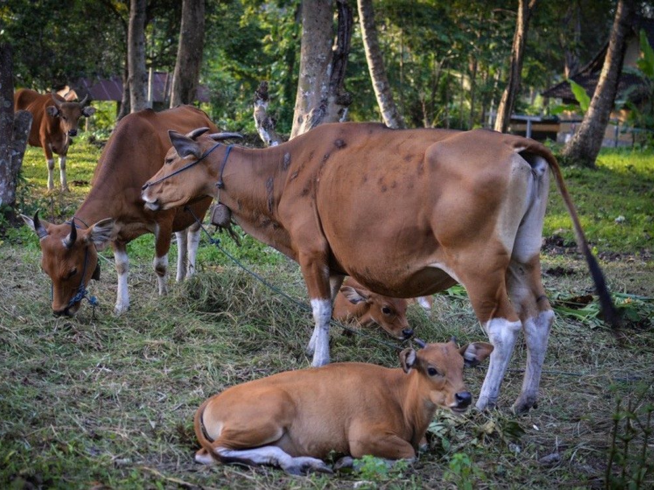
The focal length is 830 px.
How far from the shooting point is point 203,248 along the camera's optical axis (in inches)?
419

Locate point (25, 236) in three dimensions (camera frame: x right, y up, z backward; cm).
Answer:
(-392, 11, -1066)

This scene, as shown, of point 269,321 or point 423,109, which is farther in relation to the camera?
point 423,109

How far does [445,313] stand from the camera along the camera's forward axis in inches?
333

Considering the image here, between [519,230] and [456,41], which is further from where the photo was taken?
[456,41]

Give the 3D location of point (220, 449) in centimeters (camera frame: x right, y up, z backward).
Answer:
(-64, -123, -495)

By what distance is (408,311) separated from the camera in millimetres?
8129

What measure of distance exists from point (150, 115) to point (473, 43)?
55.1 feet

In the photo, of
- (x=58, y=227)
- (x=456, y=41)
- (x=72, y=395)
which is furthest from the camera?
(x=456, y=41)

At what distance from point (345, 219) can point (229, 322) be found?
184 centimetres

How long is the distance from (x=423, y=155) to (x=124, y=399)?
281 centimetres

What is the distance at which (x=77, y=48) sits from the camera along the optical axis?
81.4 feet

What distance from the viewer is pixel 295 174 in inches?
274

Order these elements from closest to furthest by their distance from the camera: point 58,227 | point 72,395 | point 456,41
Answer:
point 72,395, point 58,227, point 456,41

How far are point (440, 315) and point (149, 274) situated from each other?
11.0ft

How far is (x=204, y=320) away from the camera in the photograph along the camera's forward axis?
7665 mm

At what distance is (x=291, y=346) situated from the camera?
728cm

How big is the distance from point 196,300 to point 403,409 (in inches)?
126

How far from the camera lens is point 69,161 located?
18.2 m

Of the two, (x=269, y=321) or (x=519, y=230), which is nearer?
(x=519, y=230)

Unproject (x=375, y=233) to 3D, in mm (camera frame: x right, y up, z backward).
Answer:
(361, 89, -6213)

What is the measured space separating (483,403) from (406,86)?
21.1m

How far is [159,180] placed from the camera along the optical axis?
719 centimetres
